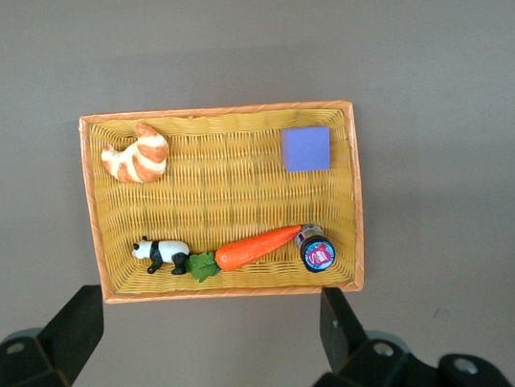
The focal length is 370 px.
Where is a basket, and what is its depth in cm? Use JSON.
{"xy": [224, 191], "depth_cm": 60.4}
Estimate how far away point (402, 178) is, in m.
0.605
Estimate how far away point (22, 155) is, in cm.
60.4
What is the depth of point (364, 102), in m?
0.592
